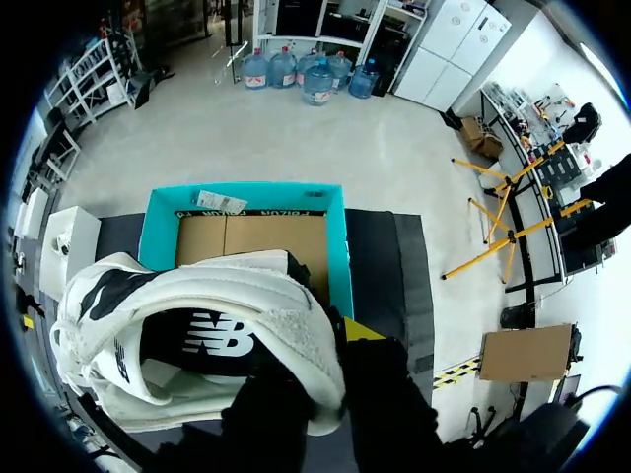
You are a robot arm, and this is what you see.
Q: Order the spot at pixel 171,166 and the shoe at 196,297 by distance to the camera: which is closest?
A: shoe at 196,297
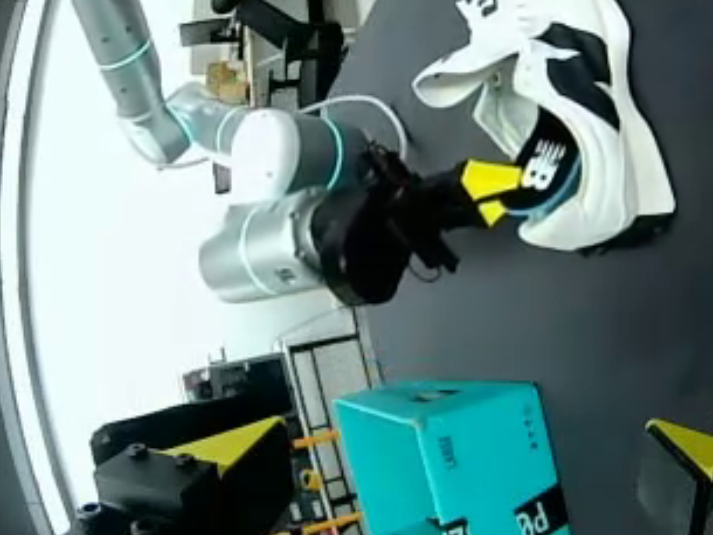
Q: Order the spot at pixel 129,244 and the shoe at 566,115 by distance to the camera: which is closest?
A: shoe at 566,115
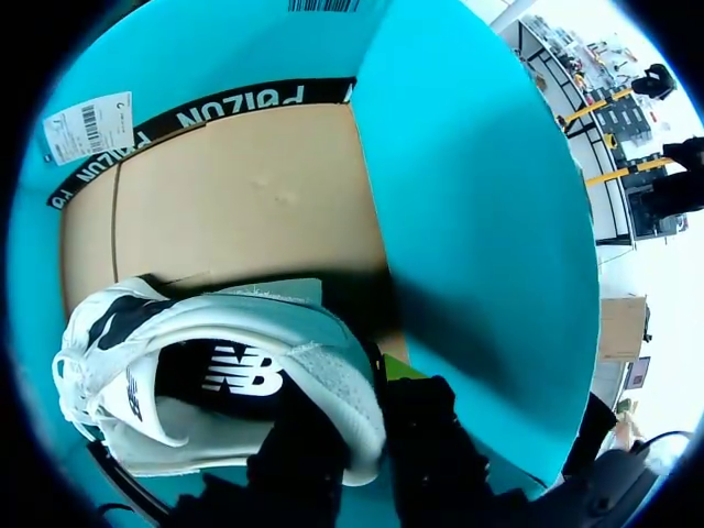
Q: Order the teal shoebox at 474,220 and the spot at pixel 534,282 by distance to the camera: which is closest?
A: spot at pixel 534,282
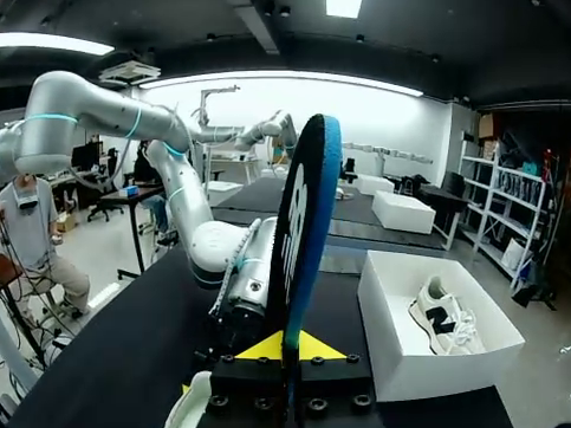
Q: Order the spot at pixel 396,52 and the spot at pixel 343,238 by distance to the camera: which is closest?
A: spot at pixel 343,238
